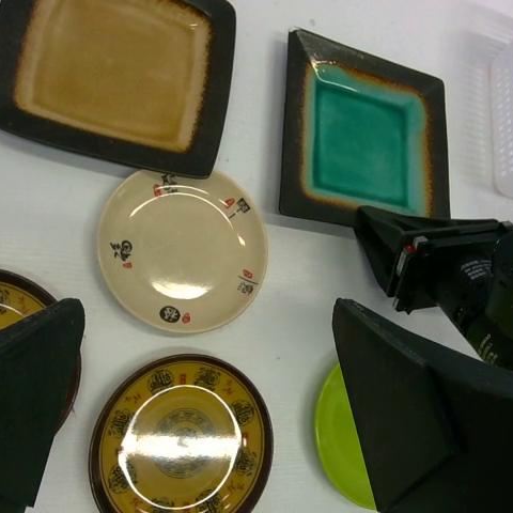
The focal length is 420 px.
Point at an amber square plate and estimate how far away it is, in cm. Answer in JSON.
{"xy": [119, 80], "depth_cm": 37.2}
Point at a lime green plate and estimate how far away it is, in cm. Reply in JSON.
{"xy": [340, 451], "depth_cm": 38.0}
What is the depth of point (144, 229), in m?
0.360
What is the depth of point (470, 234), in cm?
34.8
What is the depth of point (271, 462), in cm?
35.0
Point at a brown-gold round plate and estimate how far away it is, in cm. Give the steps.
Pixel: (181, 444)
Edge pixels: (93, 433), (271, 433)
Apparent size = 271 - 93 = 178 px
True size: about 14.7 cm
Depth = focal length * true size / apparent size = 420 * 14.7 / 178 = 34.7 cm
